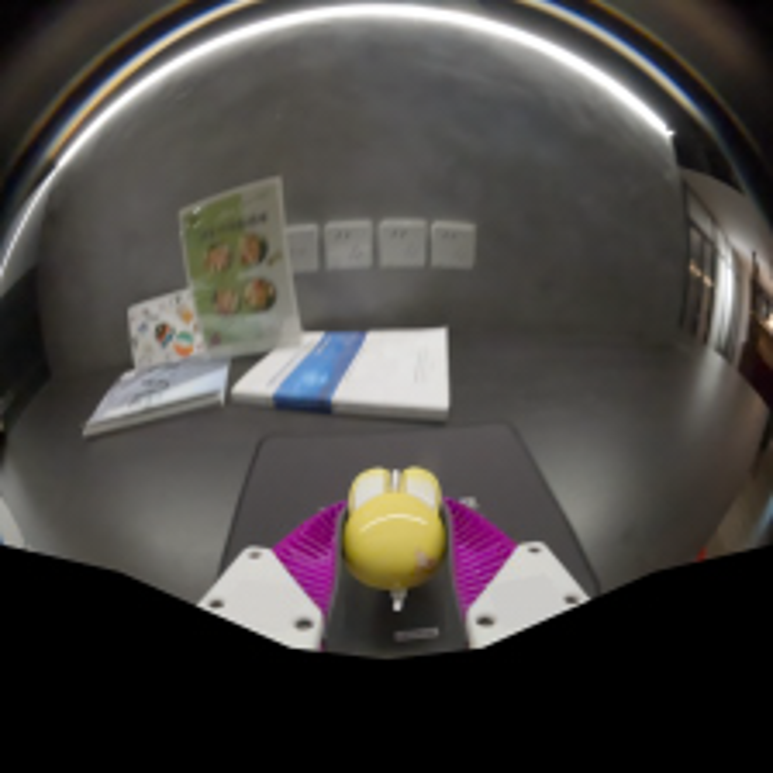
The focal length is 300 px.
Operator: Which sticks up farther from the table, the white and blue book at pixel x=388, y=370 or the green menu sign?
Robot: The green menu sign.
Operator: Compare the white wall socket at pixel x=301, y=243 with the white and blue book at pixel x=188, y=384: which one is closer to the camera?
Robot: The white and blue book.
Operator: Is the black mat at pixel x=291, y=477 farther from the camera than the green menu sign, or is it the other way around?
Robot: The green menu sign.
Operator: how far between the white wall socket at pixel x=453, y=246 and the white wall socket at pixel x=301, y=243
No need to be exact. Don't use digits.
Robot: Thirty centimetres.
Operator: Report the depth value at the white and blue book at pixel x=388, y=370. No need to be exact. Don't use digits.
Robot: Forty-three centimetres.
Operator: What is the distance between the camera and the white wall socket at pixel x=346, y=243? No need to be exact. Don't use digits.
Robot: Fifty-two centimetres.
